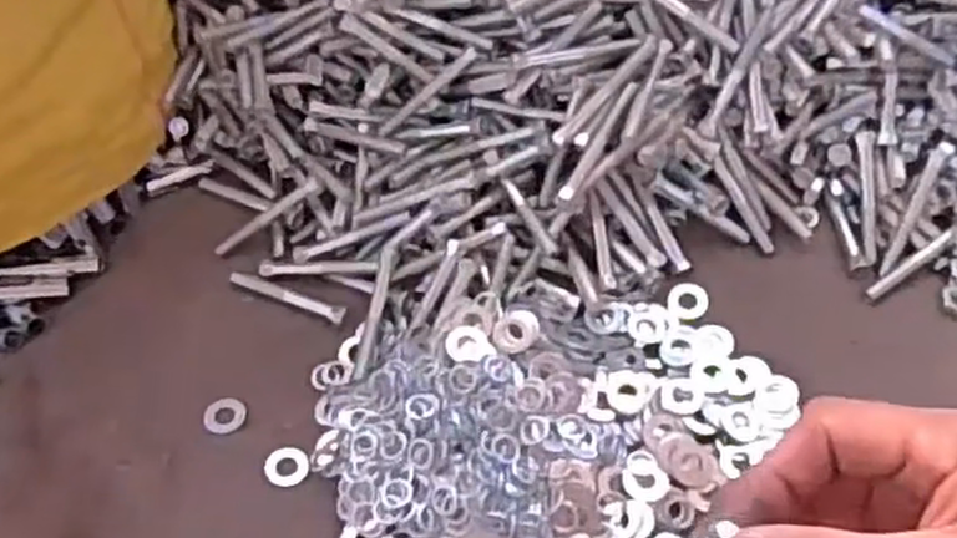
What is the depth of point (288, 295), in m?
0.413
